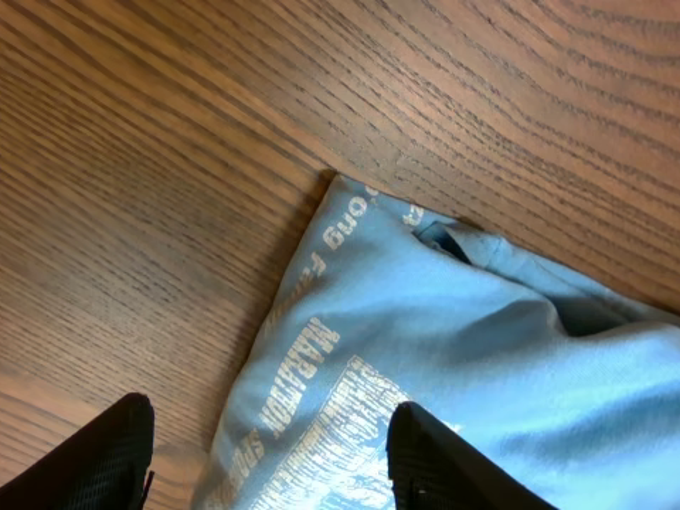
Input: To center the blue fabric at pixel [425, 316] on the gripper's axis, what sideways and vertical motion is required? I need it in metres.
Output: Right by 0.063 meters, down by 0.035 meters
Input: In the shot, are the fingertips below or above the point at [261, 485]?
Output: Above
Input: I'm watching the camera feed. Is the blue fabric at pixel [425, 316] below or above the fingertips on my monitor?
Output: Above
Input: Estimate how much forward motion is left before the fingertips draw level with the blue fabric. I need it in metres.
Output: 0.090 meters
